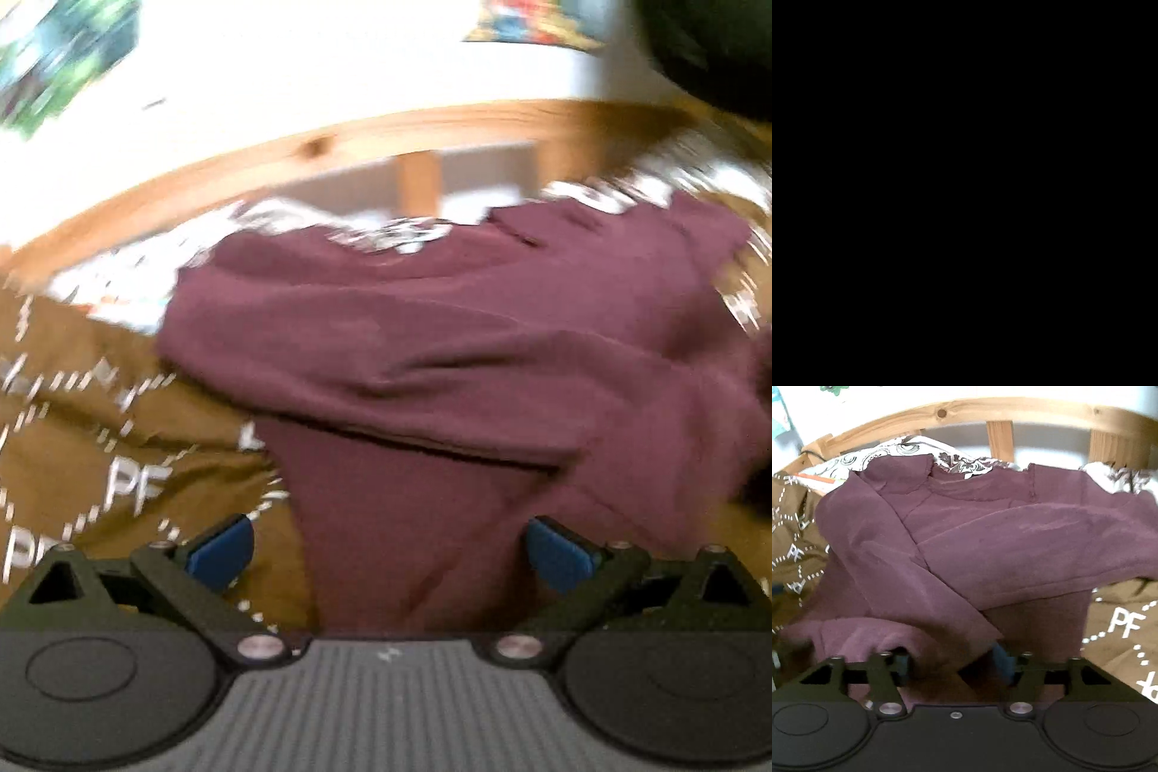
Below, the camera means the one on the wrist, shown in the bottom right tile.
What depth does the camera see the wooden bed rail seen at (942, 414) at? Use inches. 13.6
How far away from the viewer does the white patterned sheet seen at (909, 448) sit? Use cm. 39.6
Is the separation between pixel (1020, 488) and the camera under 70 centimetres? yes
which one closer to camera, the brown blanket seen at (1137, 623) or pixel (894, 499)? brown blanket seen at (1137, 623)
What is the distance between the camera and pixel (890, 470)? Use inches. 13.9
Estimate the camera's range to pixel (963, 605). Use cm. 21.0
